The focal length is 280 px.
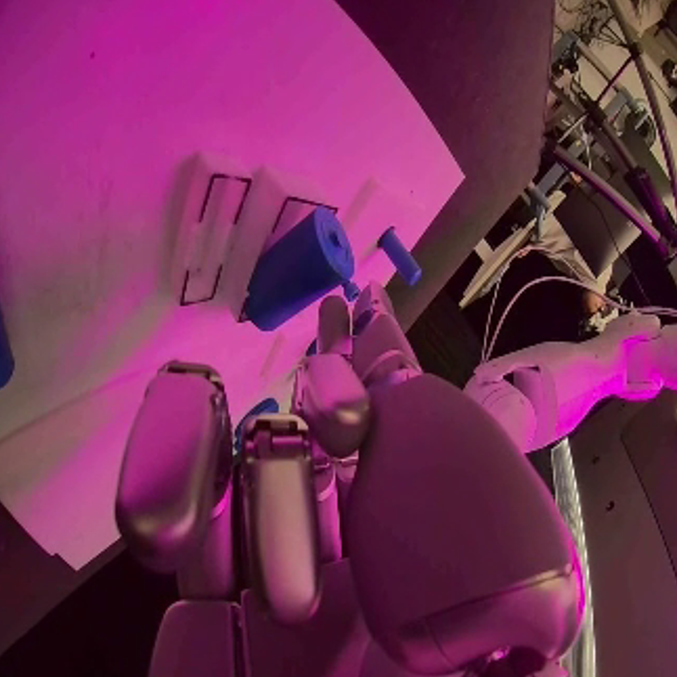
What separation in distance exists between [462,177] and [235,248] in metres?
0.262

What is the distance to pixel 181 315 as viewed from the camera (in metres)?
0.146

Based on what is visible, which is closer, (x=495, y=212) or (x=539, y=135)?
(x=539, y=135)

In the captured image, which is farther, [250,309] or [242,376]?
[242,376]

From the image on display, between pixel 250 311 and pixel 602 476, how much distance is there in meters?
2.996

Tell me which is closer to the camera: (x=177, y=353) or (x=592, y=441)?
(x=177, y=353)

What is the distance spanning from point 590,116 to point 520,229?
977 millimetres

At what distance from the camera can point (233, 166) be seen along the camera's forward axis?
10.5 cm

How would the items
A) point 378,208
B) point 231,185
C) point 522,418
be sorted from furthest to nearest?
point 522,418, point 378,208, point 231,185

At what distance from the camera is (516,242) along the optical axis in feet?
4.326

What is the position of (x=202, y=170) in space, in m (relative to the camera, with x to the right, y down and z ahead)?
(-0.052, -0.051, 0.096)

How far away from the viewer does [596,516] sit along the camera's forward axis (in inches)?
58.62

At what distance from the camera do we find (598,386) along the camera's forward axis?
11.21 inches

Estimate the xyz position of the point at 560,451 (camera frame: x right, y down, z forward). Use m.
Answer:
(2.512, 0.977, 2.423)

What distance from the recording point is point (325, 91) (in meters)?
0.113

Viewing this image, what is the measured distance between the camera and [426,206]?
271mm

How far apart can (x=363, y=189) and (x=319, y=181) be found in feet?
0.139

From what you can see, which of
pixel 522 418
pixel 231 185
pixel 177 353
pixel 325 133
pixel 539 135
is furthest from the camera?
pixel 539 135

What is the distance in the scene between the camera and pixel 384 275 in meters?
0.324

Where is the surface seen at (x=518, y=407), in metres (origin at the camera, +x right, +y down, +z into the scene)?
(0.207, 0.060, 0.276)

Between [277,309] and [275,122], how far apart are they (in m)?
0.073

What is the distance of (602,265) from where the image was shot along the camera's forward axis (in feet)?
3.056

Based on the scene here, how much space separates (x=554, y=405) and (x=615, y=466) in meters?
2.644
